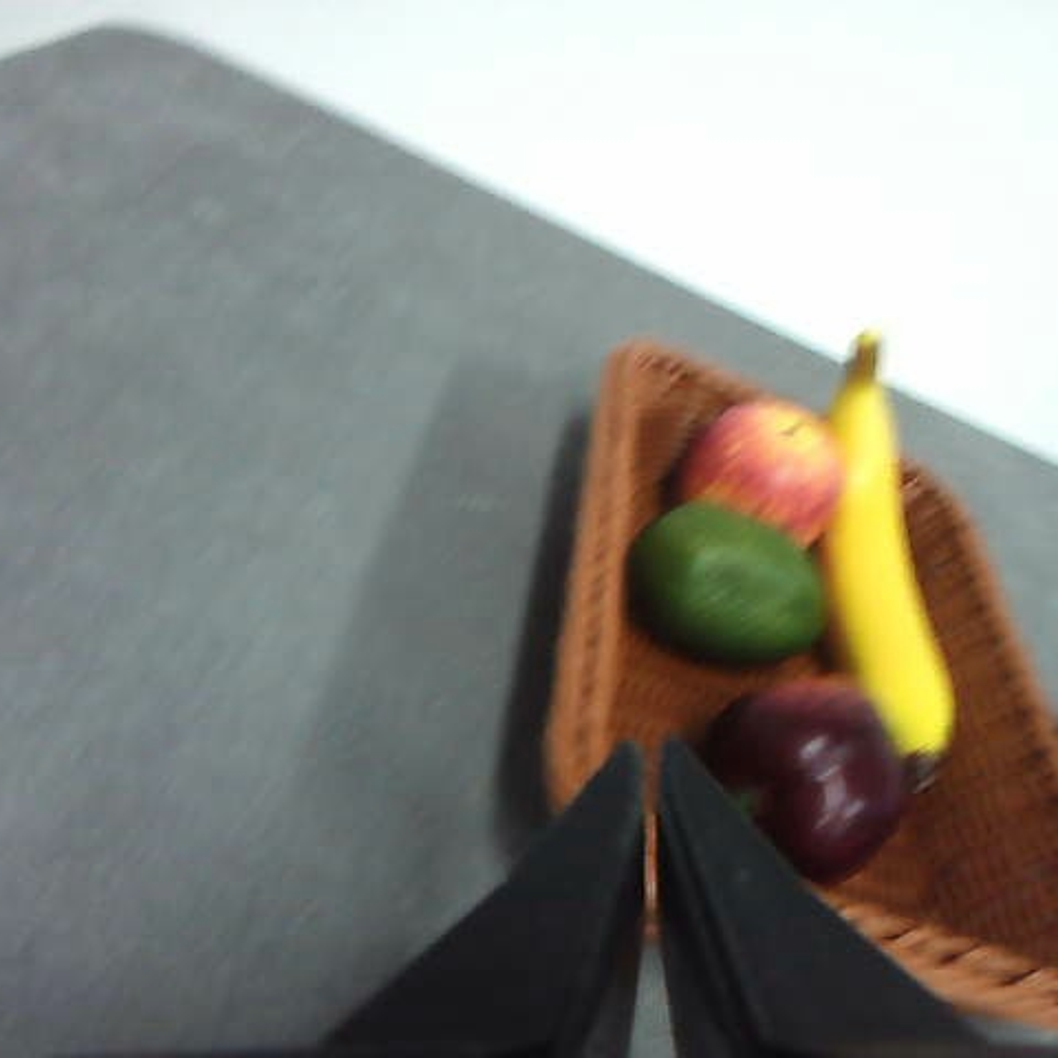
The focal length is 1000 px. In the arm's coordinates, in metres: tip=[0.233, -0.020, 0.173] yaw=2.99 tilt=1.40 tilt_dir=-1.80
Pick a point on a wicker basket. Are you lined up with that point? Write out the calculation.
Wicker basket: at (1032, 929)
Spot straight below the gripper: below the picture
Gap right in the picture ≈ 0.188 m
Gap up in the picture ≈ 0.120 m
Picture right, in the arm's axes = (cos(yaw), sin(yaw)) = (cos(2.99), sin(2.99)) = (-0.989, 0.151)
Picture up, in the arm's axes = (-sin(yaw), cos(yaw)) = (-0.151, -0.989)
Move = gap right * picture right + gap up * picture up = 0.188 * (-0.989, 0.151) + 0.120 * (-0.151, -0.989) = (-0.204, -0.090) m
Target = tip + move = (0.233, -0.020) + (-0.204, -0.090) = (0.029, -0.110) m
Distance to move = sqrt((-0.204)^2 + (-0.090)^2) = 0.223 m
Lined up (within 0.02 m)? 0.223 >= 0.02, so no
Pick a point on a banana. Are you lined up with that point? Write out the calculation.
Banana: at (882, 563)
Spot straight below the gripper: below the picture
Gap right in the picture ≈ 0.150 m
Gap up in the picture ≈ 0.270 m
Picture right, in the arm's axes = (cos(yaw), sin(yaw)) = (cos(2.99), sin(2.99)) = (-0.989, 0.151)
Picture up, in the arm's axes = (-sin(yaw), cos(yaw)) = (-0.151, -0.989)
Move = gap right * picture right + gap up * picture up = 0.150 * (-0.989, 0.151) + 0.270 * (-0.151, -0.989) = (-0.189, -0.244) m
Target = tip + move = (0.233, -0.020) + (-0.189, -0.244) = (0.044, -0.264) m
Distance to move = sqrt((-0.189)^2 + (-0.244)^2) = 0.309 m
Lined up (within 0.02 m)? 0.309 >= 0.02, so no
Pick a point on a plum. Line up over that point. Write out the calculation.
Plum: at (816, 772)
Spot straight below the gripper: below the picture
Gap right in the picture ≈ 0.095 m
Gap up in the picture ≈ 0.126 m
Picture right, in the arm's axes = (cos(yaw), sin(yaw)) = (cos(2.99), sin(2.99)) = (-0.989, 0.151)
Picture up, in the arm's axes = (-sin(yaw), cos(yaw)) = (-0.151, -0.989)
Move = gap right * picture right + gap up * picture up = 0.095 * (-0.989, 0.151) + 0.126 * (-0.151, -0.989) = (-0.113, -0.110) m
Target = tip + move = (0.233, -0.020) + (-0.113, -0.110) = (0.120, -0.130) m
Distance to move = sqrt((-0.113)^2 + (-0.110)^2) = 0.158 m
Lined up before moving (within 0.02 m)? 0.158 >= 0.02, so no
